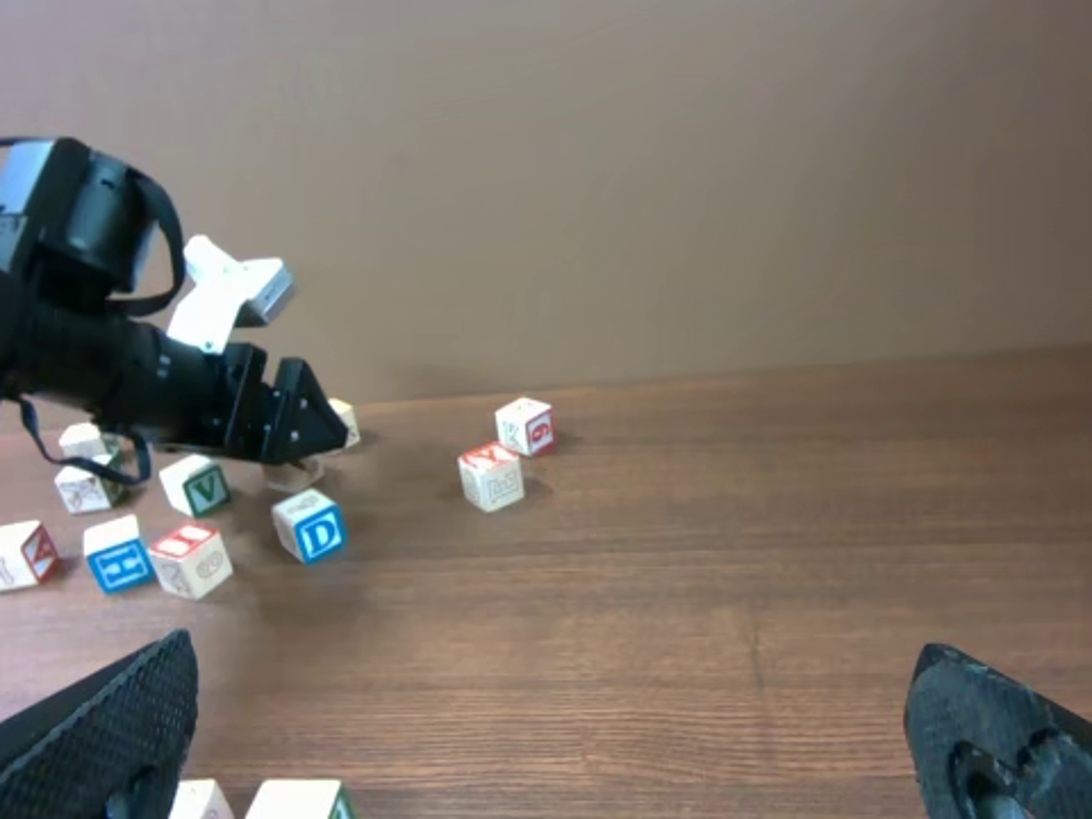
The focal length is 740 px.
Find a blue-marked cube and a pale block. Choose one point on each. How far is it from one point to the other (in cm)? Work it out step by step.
Blue-marked cube: at (121, 569), depth ≈ 43.4 cm
Pale block: at (492, 474), depth ≈ 46.4 cm
Difference in the image plane ≈ 22.4 cm
Depth difference = 46.4 - 43.4 = 3.0 cm
Distance = √(difference in the image plane² + depth difference²) = √(22.4² + 3.0²) = 22.6 cm
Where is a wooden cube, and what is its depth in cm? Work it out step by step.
Location: (10, 556)
Opposite edges: (5, 527), (21, 589)
Apparent size = √((21 - 5)² + (589 - 527)²) = 64 px
Real size ≈ 3.9 cm
Depth = focal length × real size / apparent size = 740 × 3.9 / 64 = 45.1 cm
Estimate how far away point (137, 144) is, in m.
0.565
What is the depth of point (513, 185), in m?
0.566
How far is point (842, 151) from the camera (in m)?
0.545
